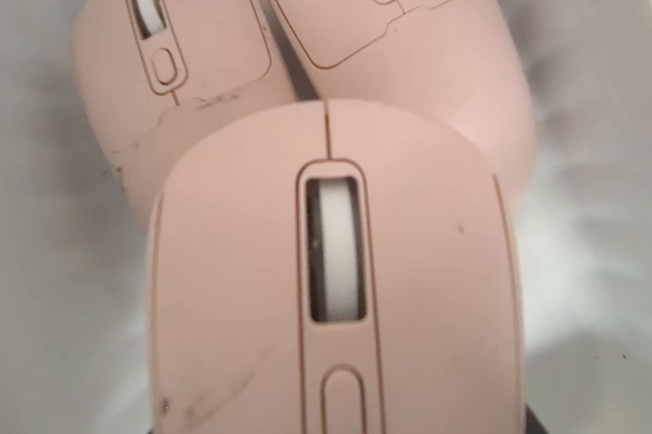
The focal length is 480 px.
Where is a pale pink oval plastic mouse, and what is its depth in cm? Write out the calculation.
Position in the image: (336, 387)
Opposite edges: (150, 330), (521, 330)
Span in the image = 521 − 150 = 371 px
Physical span ≈ 5.1 cm
Distance from the camera = focal length × physical span / span in the image = 480 × 5.1 / 371 = 6.6 cm
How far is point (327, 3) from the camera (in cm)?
12.1
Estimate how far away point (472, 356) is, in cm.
6.5
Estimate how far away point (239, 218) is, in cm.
6.7
